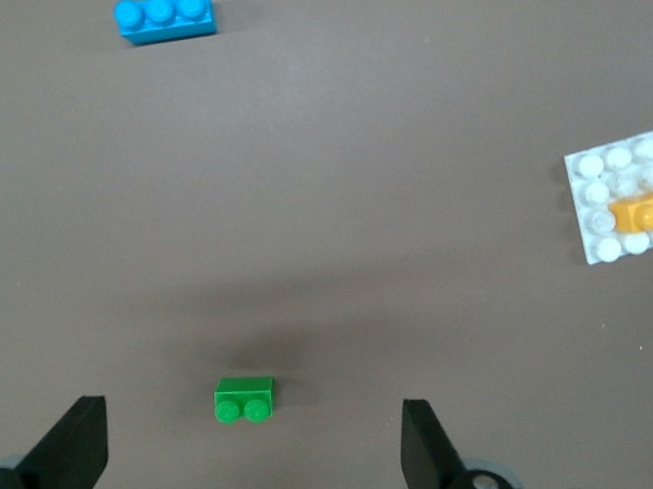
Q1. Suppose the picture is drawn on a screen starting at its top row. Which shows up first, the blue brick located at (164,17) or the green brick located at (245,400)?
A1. the blue brick

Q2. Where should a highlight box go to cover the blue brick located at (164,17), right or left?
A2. left

